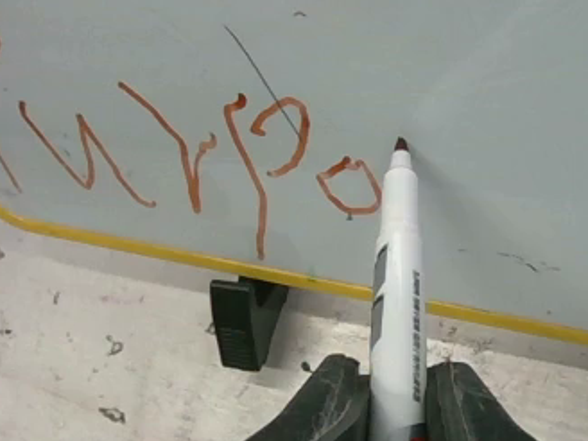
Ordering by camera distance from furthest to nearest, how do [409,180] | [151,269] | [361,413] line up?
[151,269], [409,180], [361,413]

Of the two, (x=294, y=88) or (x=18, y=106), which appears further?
(x=18, y=106)

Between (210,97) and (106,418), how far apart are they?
12.4cm

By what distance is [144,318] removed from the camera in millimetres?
282

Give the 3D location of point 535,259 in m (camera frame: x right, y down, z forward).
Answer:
(0.064, 0.010, 0.199)

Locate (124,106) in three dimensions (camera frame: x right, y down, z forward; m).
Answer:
(-0.045, -0.031, 0.224)

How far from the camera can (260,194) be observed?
0.747 feet

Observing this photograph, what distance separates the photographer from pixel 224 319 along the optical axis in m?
0.247

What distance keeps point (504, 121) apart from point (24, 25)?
0.127 meters

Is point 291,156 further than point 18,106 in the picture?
No

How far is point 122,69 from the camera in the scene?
0.215 meters

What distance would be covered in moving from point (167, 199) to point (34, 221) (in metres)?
0.058

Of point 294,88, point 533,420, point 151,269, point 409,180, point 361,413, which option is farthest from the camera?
point 151,269

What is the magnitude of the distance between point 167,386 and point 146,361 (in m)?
0.013

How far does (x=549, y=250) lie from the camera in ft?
0.640

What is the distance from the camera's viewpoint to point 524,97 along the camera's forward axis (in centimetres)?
17.2

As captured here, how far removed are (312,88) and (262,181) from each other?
0.039 metres

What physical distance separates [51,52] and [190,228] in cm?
6.4

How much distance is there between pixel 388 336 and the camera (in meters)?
0.135

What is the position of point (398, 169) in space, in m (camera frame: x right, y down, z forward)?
(0.024, -0.012, 0.177)

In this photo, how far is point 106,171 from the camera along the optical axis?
0.807ft

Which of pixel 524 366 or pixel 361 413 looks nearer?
pixel 361 413

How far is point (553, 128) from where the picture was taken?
174 millimetres
